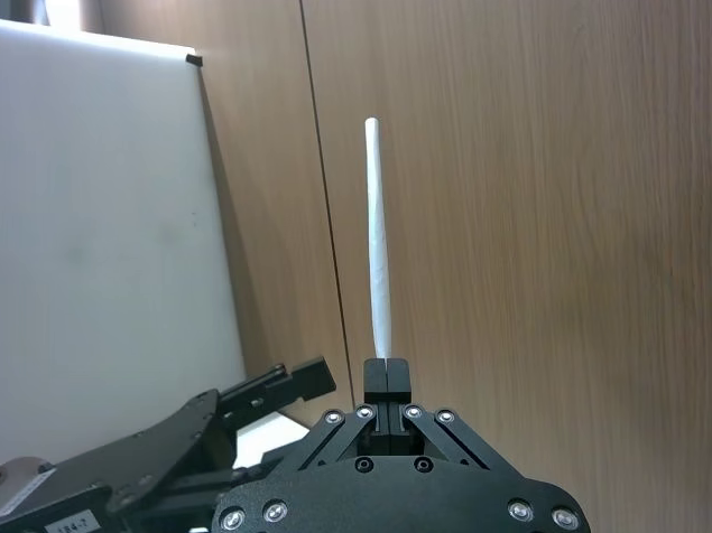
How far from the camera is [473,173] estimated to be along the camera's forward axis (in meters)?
0.41

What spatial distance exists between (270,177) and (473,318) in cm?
40.3

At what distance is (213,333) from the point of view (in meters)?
0.86

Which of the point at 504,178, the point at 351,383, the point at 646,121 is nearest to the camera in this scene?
the point at 646,121

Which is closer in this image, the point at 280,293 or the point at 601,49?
the point at 601,49

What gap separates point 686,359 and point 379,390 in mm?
276

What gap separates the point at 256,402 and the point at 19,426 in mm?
640

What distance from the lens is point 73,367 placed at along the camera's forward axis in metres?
0.70

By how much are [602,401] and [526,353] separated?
72 millimetres

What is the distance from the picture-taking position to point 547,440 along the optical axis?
1.320 feet

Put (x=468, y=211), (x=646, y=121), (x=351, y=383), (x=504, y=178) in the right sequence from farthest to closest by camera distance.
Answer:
(x=351, y=383)
(x=468, y=211)
(x=504, y=178)
(x=646, y=121)

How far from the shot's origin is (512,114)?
36.9 centimetres

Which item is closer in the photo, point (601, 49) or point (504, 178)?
point (601, 49)

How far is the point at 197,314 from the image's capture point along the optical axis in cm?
83.3

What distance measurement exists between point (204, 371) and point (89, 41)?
595mm

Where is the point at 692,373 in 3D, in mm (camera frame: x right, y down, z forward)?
(234, 75, 303)

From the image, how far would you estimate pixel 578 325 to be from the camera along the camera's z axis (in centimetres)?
36.0

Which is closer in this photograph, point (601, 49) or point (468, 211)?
point (601, 49)

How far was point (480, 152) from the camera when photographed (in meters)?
0.40

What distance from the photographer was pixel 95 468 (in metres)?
0.19

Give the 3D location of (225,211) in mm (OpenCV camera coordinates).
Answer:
(-248, -106, 840)

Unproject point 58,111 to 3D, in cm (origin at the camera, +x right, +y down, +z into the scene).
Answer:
(-45.5, -23.8, 66.9)

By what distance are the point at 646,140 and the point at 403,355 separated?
0.34 m
